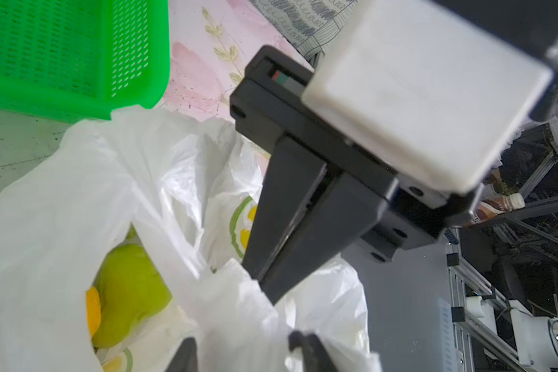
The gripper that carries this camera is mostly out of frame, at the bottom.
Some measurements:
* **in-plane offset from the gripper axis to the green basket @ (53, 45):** left 21.3 cm / up 3.6 cm
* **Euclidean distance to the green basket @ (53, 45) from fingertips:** 38.0 cm
